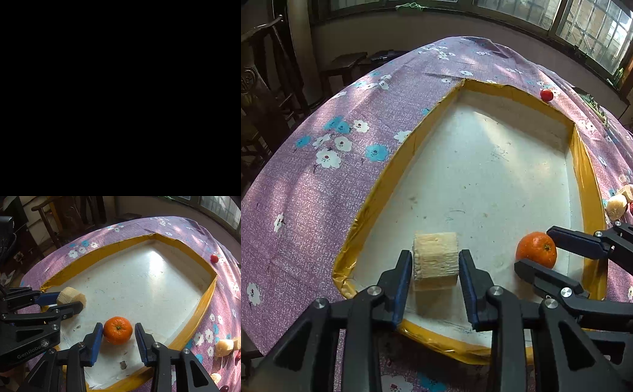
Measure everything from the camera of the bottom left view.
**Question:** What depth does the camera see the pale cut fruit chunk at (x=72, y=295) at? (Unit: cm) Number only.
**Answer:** 13.0

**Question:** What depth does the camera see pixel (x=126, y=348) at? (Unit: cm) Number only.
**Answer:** 12.0

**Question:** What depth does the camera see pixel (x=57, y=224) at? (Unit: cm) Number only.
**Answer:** 119.5

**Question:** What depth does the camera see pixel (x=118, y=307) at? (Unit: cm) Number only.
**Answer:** 15.4

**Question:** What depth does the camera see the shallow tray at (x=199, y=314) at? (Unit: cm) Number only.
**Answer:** 10.0

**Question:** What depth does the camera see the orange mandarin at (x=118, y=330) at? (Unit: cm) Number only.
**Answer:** 10.7

